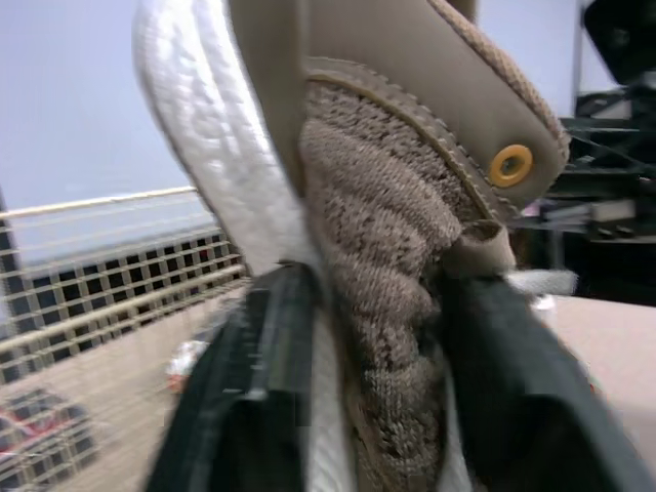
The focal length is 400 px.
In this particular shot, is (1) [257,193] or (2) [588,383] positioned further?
(1) [257,193]

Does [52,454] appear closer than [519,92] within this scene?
No

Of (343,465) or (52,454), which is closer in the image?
(343,465)

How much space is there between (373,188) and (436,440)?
0.05 m

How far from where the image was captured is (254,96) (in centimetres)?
8.2

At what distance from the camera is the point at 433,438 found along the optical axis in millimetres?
72

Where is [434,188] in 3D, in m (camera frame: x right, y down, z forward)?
(0.018, -0.010, 0.071)

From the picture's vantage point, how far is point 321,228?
0.08 metres

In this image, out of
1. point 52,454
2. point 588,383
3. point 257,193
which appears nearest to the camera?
point 588,383

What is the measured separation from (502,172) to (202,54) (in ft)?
0.23

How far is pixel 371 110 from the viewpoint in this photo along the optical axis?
7.3 cm

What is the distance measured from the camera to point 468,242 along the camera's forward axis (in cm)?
7.1

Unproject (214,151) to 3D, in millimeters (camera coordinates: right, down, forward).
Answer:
(-28, -22, 95)

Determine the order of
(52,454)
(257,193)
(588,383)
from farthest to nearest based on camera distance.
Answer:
(52,454)
(257,193)
(588,383)

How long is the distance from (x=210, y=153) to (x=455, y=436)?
79 mm

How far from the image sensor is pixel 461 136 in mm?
71

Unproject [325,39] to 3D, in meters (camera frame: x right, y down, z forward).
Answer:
(-0.001, -0.037, 0.073)

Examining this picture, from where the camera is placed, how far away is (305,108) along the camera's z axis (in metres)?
0.08

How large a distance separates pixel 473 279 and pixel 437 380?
0.75 inches

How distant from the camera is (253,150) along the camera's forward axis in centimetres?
9.3

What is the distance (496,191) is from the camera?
7.2 cm

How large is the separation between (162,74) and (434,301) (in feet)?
0.26

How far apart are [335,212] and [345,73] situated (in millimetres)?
25
